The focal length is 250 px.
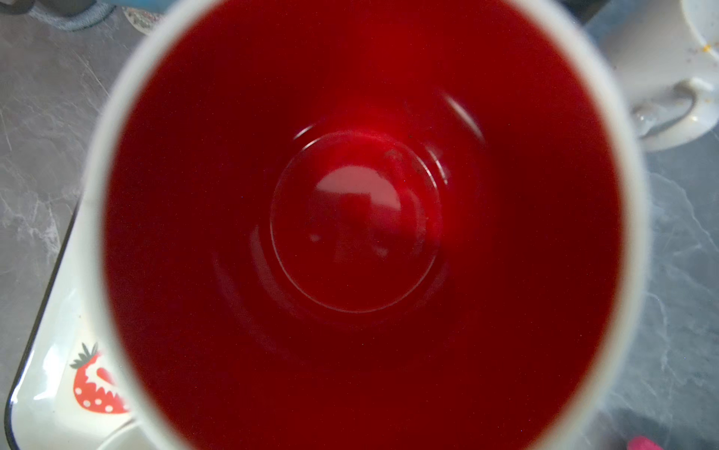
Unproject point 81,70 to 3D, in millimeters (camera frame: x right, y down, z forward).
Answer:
(-272, -139, 254)

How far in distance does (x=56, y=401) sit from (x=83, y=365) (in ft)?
0.103

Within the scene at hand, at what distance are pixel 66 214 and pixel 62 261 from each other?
49 millimetres

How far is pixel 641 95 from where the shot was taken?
0.191 metres

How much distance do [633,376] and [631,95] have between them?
0.225 metres

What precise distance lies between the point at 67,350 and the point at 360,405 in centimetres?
29.3

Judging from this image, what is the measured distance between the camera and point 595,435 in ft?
0.715

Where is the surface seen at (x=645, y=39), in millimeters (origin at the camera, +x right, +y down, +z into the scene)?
(209, -117, 179)

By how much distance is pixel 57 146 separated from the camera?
9.61 inches

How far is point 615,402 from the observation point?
0.728 ft

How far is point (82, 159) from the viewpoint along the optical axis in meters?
0.243

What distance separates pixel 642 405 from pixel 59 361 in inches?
19.92

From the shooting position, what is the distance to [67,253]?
0.705 feet

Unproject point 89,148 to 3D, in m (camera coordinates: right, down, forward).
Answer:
(-0.253, -0.062, 0.244)

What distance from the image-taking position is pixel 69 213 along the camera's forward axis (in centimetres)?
23.6

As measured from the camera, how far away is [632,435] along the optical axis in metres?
0.219

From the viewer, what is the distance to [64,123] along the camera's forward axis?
0.811 feet
